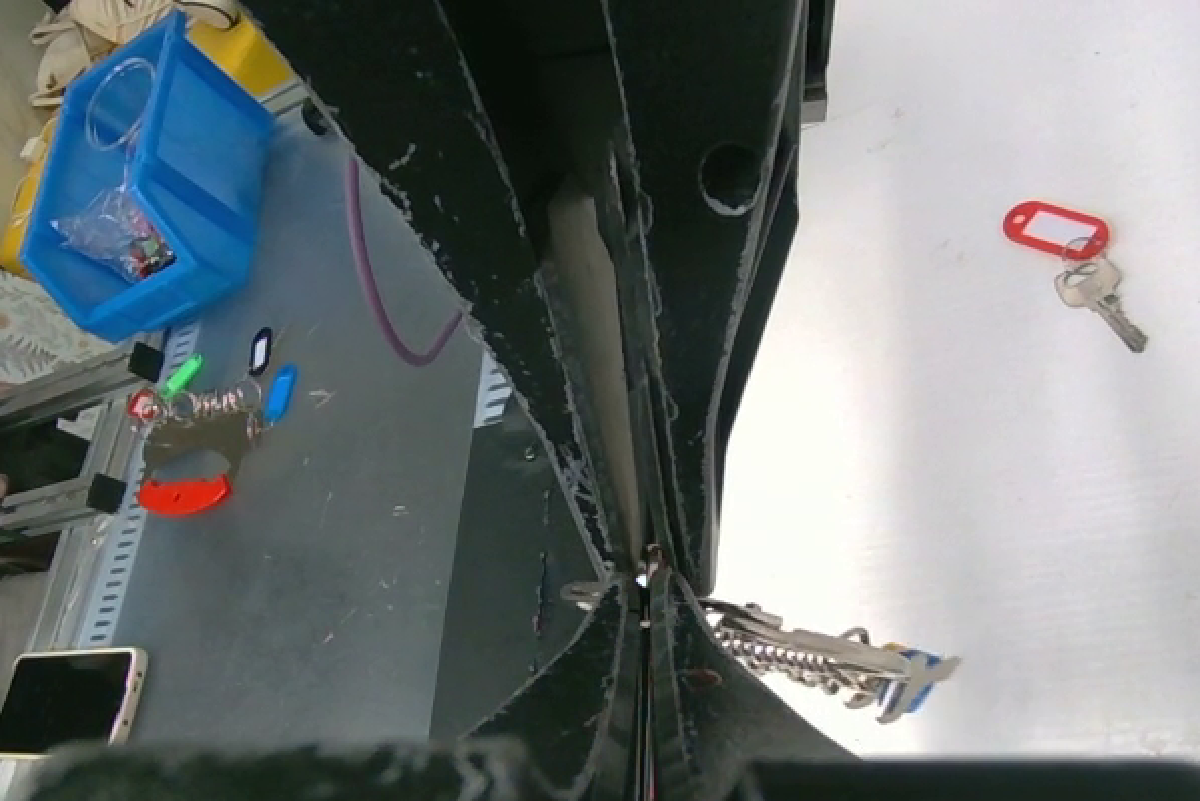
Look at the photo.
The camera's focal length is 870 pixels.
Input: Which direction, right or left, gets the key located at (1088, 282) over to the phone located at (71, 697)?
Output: left
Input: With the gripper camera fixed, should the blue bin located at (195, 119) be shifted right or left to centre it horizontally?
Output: right
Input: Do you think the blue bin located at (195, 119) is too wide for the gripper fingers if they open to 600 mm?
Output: no
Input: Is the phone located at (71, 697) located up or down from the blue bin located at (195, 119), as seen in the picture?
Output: down
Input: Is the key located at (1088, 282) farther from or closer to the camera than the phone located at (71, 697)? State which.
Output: closer
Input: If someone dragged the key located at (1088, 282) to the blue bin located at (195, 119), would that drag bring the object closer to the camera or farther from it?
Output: farther
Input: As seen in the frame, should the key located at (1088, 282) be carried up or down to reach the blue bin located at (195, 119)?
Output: up
